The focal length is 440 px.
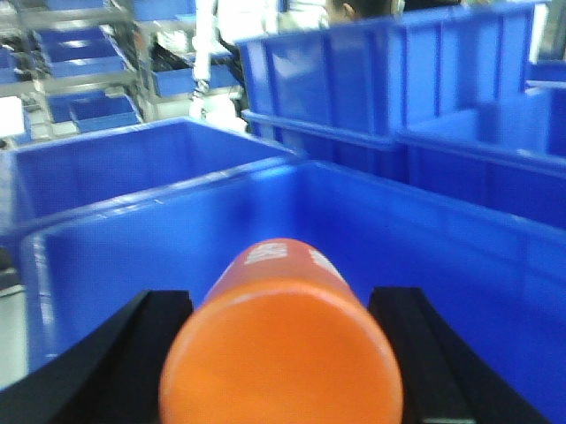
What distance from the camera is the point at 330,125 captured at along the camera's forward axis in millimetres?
706

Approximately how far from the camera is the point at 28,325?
0.28m

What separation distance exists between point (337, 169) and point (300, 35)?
31.2cm

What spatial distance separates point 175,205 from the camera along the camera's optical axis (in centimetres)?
45.6

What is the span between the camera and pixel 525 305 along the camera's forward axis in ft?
1.06

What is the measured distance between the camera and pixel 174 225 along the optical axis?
1.513 ft

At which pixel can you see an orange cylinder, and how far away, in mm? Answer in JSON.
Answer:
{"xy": [281, 340], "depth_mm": 84}

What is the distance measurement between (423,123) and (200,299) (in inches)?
14.99

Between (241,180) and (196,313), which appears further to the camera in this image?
(241,180)

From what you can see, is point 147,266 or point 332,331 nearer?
point 332,331

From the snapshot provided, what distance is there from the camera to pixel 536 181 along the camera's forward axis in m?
0.45

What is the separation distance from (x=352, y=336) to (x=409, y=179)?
1.829 feet

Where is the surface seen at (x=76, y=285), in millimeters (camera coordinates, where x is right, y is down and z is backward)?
(-192, 90, -425)

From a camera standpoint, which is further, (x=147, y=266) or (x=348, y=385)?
(x=147, y=266)

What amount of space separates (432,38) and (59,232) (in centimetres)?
50.9

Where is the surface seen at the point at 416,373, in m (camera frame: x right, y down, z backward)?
(0.026, 0.033, -0.081)

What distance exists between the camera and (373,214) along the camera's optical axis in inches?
17.36

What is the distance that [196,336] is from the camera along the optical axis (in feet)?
0.28
